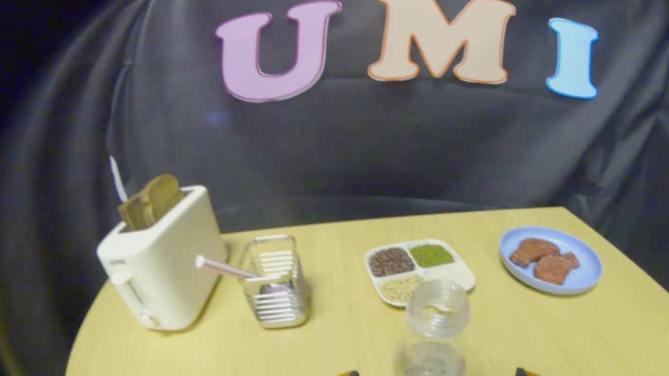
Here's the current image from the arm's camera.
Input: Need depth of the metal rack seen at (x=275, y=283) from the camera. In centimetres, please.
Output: Depth: 35 cm.
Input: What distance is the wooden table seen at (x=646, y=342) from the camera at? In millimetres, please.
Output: The camera is 204 mm from the wooden table seen at (x=646, y=342).
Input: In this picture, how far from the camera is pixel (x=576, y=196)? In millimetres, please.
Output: Approximately 724 mm.
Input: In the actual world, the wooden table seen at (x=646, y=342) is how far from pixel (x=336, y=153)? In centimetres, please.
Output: ~75 cm
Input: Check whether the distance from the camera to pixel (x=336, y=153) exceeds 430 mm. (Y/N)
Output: Y
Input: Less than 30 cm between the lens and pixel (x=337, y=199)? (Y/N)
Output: N
